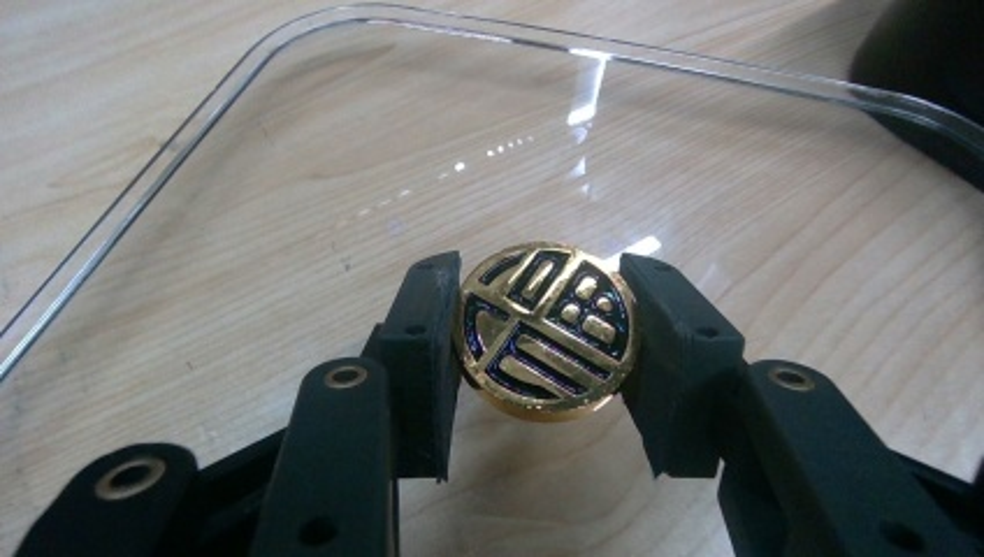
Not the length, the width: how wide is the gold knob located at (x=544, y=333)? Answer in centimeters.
I'd say 3.1 centimeters.
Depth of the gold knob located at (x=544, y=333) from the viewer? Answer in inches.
Roughly 3.5 inches.
